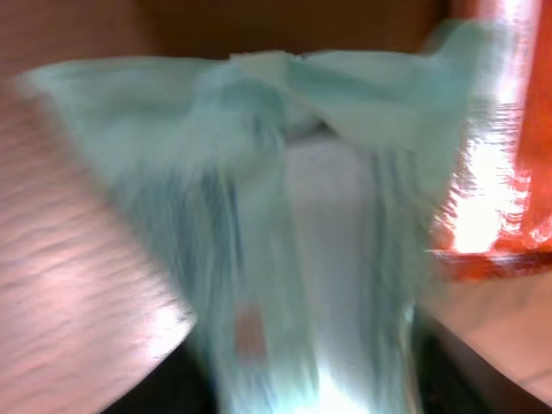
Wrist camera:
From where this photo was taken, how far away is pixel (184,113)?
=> 10.5 centimeters
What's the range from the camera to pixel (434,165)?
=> 12.1 centimeters
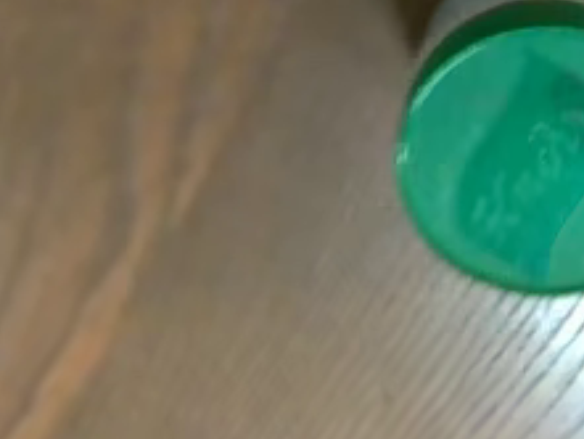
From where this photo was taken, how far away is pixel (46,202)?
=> 33.5 centimeters
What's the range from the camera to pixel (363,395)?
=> 33.8 centimeters
